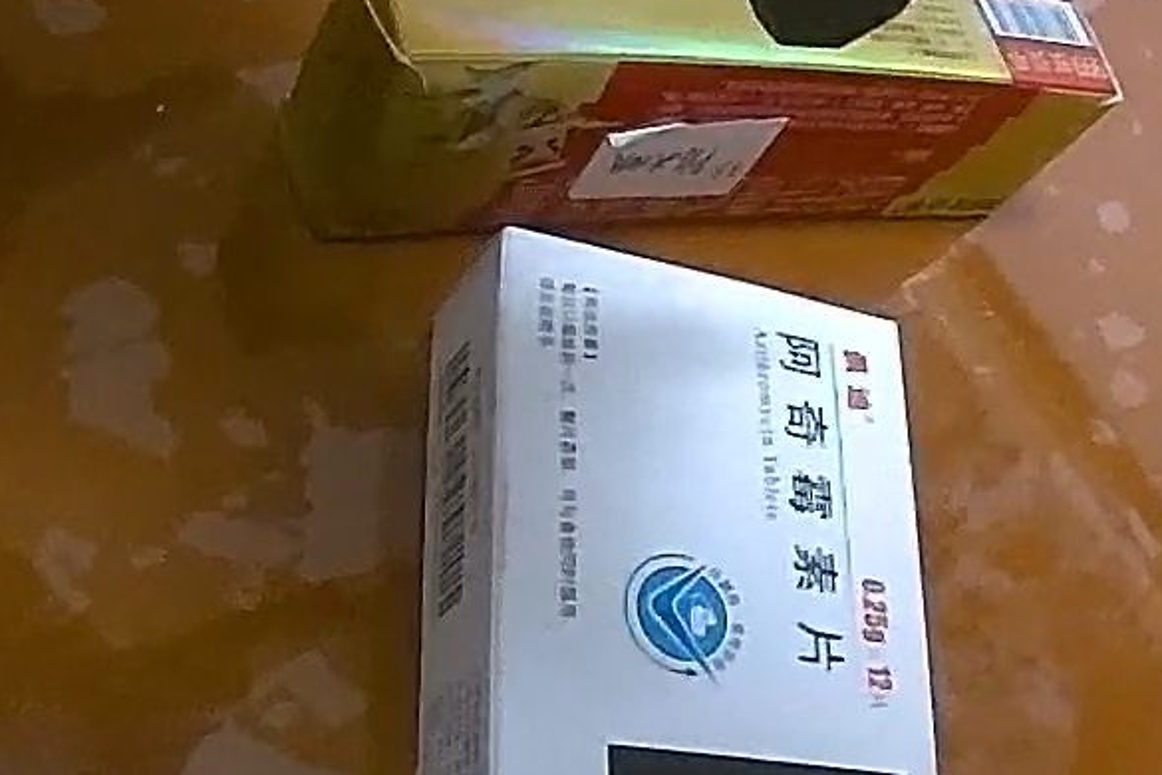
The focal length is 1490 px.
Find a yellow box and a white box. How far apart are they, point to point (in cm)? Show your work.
Yellow box: at (563, 82), depth ≈ 18.7 cm
White box: at (672, 754), depth ≈ 17.1 cm
Gap in the image plane ≈ 8.7 cm
Depth gap = 18.7 − 17.1 = 1.6 cm
Straight-line distance = √(gap in the image plane² + depth gap²) = √(8.7² + 1.6²) = 8.8 cm
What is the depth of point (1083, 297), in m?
0.280
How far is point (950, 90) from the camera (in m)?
0.224
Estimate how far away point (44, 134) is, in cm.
18.8
